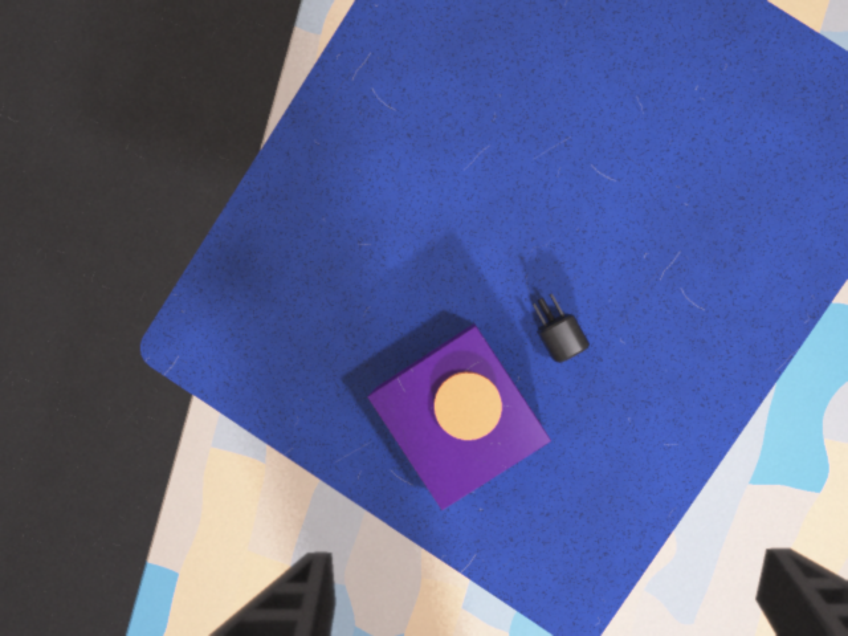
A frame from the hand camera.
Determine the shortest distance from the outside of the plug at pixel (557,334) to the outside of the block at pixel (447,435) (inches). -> 1.2 in
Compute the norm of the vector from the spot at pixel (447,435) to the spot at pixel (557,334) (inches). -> 3.7 in
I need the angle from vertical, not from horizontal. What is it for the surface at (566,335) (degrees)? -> 89 degrees
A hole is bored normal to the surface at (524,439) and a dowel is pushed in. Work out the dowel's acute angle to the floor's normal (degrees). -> 0 degrees
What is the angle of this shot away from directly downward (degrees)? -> 4 degrees
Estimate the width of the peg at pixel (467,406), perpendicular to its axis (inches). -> 1.6 in
